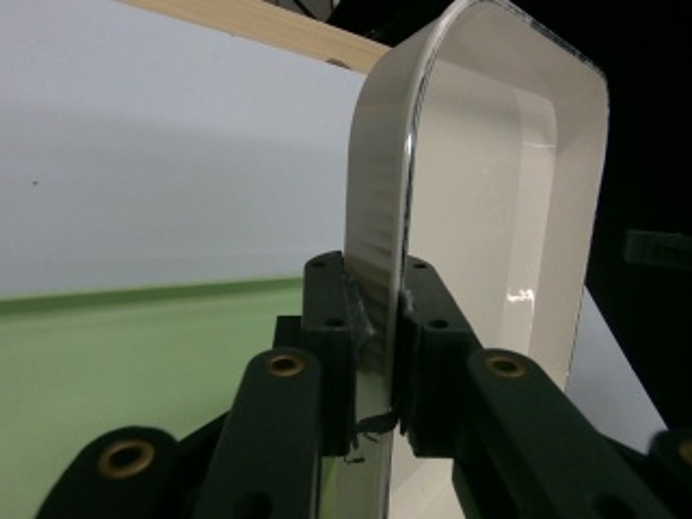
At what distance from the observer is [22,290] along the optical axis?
0.212 meters

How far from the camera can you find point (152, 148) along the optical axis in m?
0.294

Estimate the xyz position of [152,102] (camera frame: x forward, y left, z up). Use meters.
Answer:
(0.311, 0.131, 0.106)

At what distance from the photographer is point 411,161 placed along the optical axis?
3.45 inches

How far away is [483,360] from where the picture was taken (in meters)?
0.074

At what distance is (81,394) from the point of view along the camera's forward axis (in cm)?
20.5

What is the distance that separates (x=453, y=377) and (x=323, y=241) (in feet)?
0.879

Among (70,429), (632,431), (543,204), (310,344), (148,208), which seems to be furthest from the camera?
(632,431)

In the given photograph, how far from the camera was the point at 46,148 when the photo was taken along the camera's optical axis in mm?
252

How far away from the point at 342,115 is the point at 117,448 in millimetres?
409

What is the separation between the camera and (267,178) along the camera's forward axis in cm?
33.9

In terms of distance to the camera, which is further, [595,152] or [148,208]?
[148,208]

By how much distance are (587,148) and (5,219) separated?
27.8 cm

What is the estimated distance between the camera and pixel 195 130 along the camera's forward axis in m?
0.322

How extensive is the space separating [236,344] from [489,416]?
0.215 meters

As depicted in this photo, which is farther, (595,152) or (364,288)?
(595,152)

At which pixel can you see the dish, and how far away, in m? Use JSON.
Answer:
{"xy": [517, 204], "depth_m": 0.209}

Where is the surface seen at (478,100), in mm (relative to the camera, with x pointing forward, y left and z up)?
(181, -50, 61)
